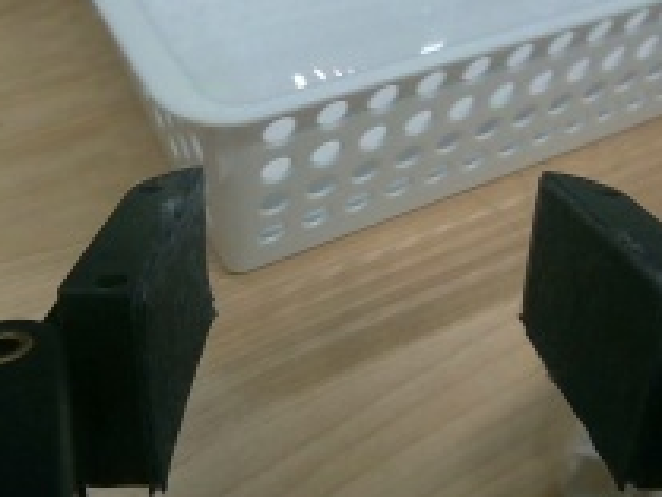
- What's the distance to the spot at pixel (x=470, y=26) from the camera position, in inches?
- In camera coordinates, the spot at pixel (x=470, y=26) has a depth of 12.0in.
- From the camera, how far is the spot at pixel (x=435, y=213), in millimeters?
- The depth of the spot at pixel (x=435, y=213) is 247mm.
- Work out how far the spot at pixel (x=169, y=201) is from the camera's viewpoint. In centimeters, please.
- Seen from the camera, the spot at pixel (x=169, y=201) lies at a depth of 9.3cm.
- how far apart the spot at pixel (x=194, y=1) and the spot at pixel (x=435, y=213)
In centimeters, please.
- The 3D distance between the spot at pixel (x=194, y=1) and the spot at pixel (x=435, y=213) comes to 14.8cm.
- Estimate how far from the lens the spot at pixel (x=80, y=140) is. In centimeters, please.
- From where the picture was taken, the spot at pixel (x=80, y=140) is about 25.1cm away.
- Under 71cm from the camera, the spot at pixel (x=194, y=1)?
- Yes
